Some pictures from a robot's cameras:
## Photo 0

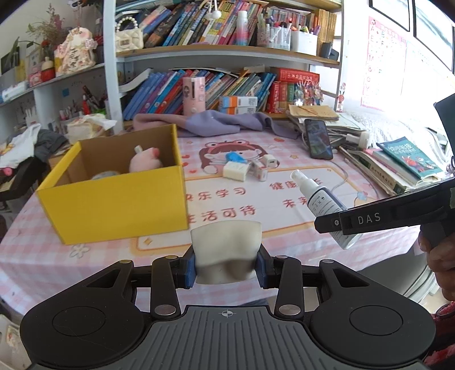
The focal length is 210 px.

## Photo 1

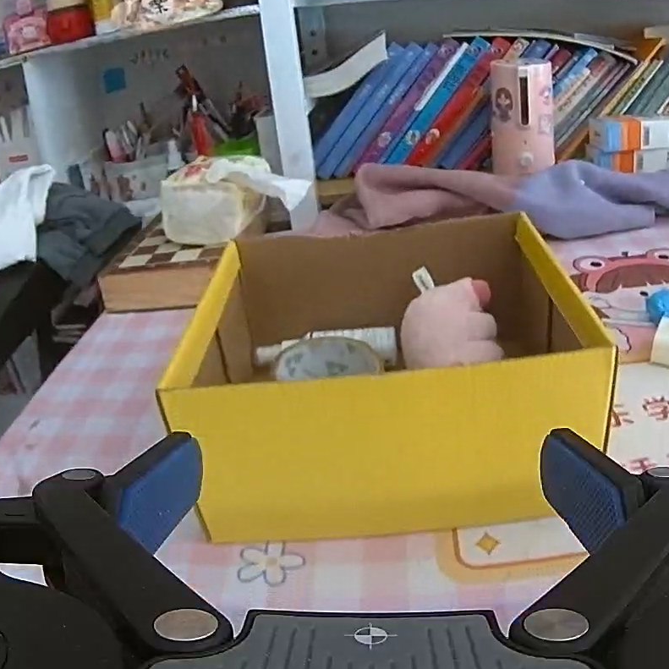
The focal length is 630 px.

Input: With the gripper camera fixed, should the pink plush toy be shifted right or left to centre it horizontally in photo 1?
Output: left
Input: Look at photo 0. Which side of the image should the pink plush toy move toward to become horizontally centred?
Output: right
